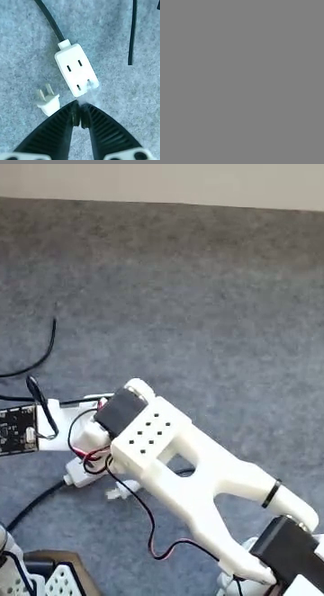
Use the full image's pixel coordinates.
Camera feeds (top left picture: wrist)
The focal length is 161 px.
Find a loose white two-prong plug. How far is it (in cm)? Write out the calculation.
Position in the image: (47, 101)
Edge pixels: (39, 107), (54, 93)
Span in the image = sqrt((54 - 39)**2 + (107 - 93)**2) = 21 px
Real span ~ 2.1 cm
Depth = focal length * real span / span in the image = 161 * 2.1 / 21 = 16.1 cm
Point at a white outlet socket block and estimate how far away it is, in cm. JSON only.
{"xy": [76, 70], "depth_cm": 15.9}
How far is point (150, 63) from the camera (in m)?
0.19
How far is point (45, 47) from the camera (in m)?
0.16
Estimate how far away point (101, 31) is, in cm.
17.0
